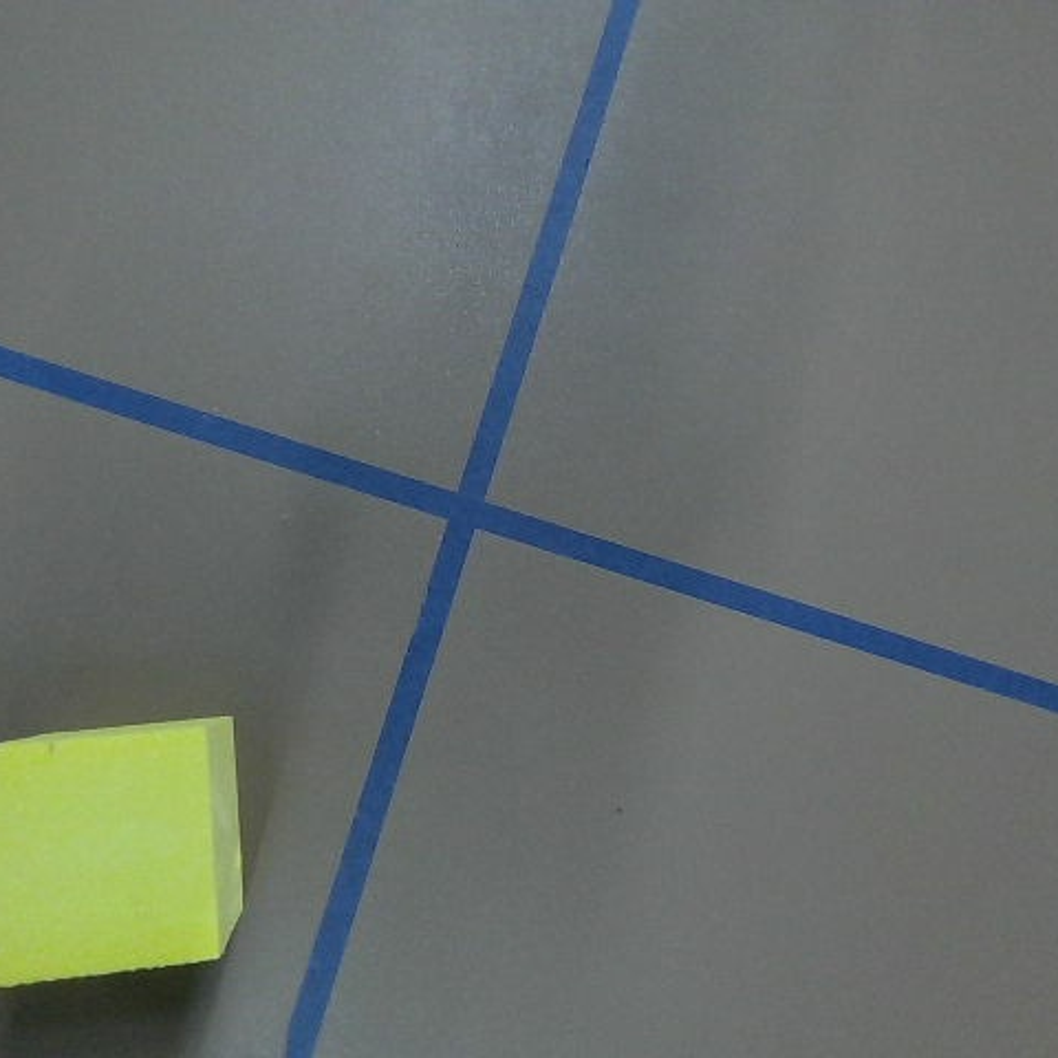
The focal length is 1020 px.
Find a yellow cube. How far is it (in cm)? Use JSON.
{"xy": [113, 849], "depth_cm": 27.1}
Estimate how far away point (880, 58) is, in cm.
40.0
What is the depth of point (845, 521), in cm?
37.4
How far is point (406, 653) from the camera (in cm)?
34.7
